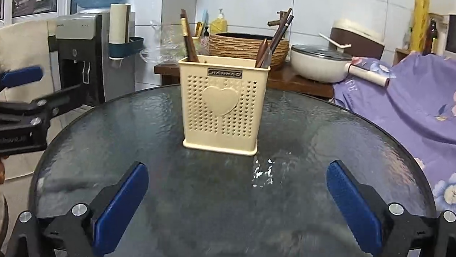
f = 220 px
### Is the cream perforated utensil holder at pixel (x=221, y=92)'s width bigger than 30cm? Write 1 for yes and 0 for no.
0

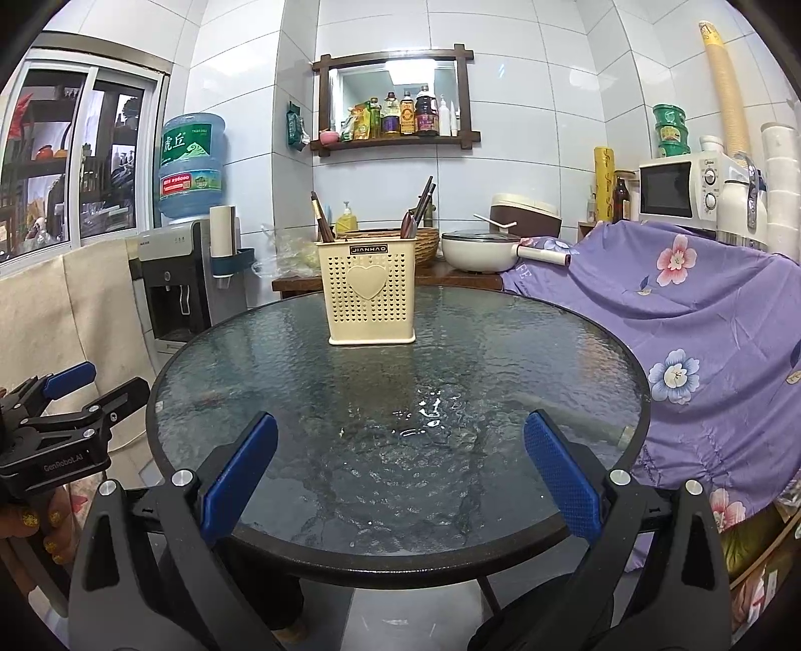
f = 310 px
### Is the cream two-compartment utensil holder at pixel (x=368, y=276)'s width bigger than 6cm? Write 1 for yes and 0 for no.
1

